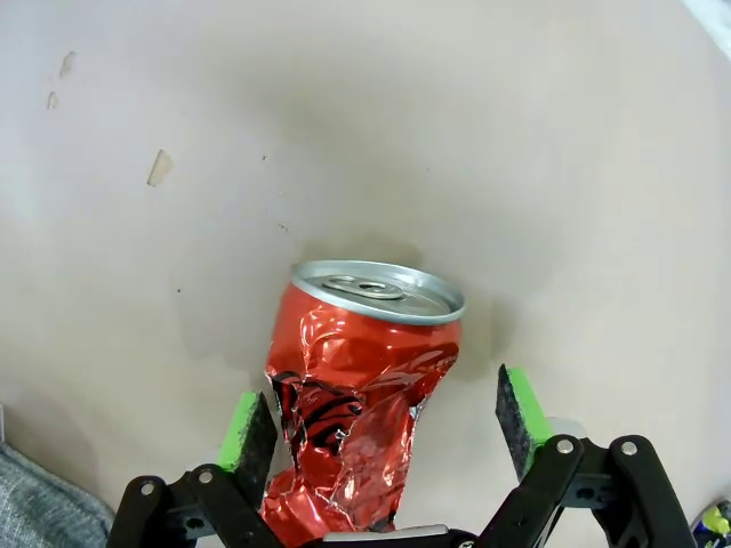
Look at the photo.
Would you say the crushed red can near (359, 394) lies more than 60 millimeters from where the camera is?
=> yes
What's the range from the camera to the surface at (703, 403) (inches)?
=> Close to 7.6 inches.
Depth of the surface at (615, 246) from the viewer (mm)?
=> The surface at (615, 246) sits about 151 millimeters away.
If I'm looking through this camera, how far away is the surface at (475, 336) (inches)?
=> Depth: 6.1 inches.
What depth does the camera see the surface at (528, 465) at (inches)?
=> Its depth is about 3.9 inches.
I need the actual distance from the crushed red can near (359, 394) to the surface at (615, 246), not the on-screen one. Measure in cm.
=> It comes to 12.3 centimeters.
